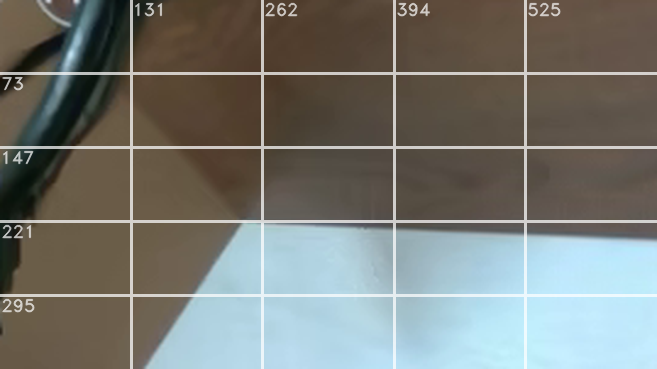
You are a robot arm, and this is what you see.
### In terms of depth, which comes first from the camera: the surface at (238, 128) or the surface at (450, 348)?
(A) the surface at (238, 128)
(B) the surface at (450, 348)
(B)

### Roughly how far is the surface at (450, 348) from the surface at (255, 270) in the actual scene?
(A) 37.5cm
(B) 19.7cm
(A)

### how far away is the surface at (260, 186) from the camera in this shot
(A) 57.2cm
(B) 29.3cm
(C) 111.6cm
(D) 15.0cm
(C)

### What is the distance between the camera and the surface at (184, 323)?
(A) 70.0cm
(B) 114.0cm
(B)

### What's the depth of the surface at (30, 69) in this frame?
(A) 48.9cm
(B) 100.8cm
(B)

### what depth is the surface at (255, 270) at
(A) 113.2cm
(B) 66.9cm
(A)

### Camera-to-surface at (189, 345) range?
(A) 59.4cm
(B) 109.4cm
(B)

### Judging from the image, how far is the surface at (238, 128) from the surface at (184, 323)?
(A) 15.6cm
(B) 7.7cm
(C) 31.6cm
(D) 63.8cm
(C)

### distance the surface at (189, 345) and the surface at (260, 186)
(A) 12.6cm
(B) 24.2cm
(B)

